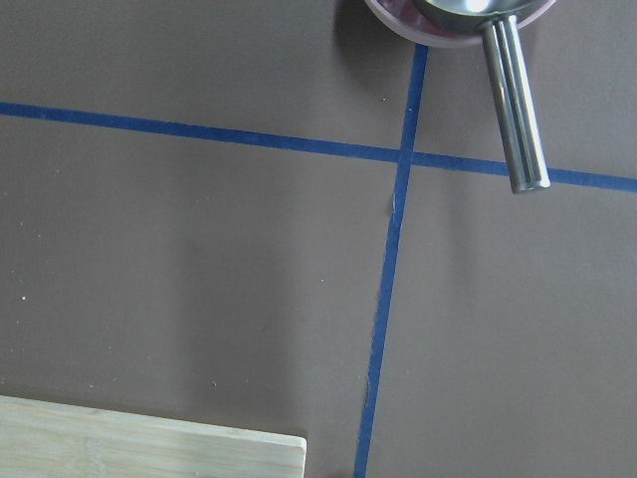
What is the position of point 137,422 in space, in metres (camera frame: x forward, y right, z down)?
(0.374, -0.148, 0.151)

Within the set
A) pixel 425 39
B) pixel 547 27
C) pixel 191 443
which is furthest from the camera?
pixel 191 443

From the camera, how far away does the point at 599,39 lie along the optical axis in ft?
1.116

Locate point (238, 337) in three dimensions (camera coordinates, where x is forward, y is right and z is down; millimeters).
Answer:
(376, -66, 81)

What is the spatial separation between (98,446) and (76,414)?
0.032 metres

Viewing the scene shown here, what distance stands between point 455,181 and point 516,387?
172mm

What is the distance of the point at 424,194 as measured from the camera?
0.357m

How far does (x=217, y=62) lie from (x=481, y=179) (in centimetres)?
22.3

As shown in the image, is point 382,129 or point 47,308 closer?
point 382,129

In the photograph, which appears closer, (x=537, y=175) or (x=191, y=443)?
(x=537, y=175)

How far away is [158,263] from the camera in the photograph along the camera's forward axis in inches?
14.73

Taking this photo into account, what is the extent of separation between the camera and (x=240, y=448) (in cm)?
37.0

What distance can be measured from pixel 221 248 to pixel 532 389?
27.3 centimetres

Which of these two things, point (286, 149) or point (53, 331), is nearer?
point (286, 149)

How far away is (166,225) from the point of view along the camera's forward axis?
0.371 metres

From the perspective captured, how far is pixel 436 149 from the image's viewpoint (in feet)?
1.160

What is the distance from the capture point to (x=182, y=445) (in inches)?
14.67

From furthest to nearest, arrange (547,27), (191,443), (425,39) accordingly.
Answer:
(191,443) > (547,27) > (425,39)

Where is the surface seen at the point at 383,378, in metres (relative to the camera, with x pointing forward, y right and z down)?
(0.372, 0.052, 0.114)

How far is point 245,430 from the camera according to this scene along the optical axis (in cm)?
38.1

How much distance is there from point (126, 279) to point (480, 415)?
30.8 centimetres

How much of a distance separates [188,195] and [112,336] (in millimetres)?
134

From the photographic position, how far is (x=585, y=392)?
36.5cm
